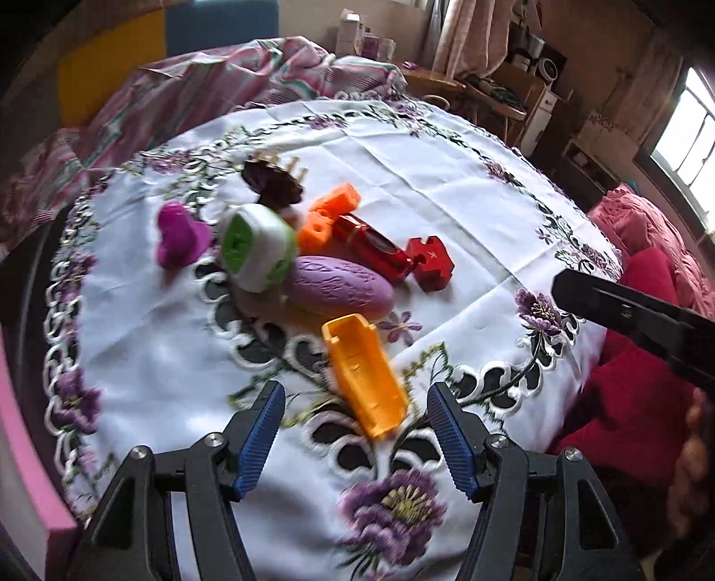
What distance is the glossy cylinder at (373, 246) from the camera at? Report lengths in cm. Digits only.
=> 20.1
Find the real distance, not the image one, between the embossed egg at (339, 286) and the puzzle-shaped block at (431, 264). Report lengths in cm. Digits only.
=> 8.1
From where this photo was taken, how far away is the orange perforated block at (328, 214)? Report lengths in cm. Digits only.
=> 21.8
Is the yellow-orange plastic trough at (364, 380) in front of the puzzle-shaped block at (431, 264), as seen from the camera?
=> yes
Depth estimate for the embossed egg at (339, 286), please. Report lengths in cm. Digits only.
=> 17.1
Distance from camera: which is greater, pixel (436, 213) or pixel (316, 508)?
=> pixel (436, 213)
Tell me how much more distant pixel (329, 86) is than pixel (379, 184). Report lengths in cm. Digits only.
=> 12.6
Could you estimate how far pixel (268, 411) is from the camera? Report lengths in cm. Digits only.
=> 9.3
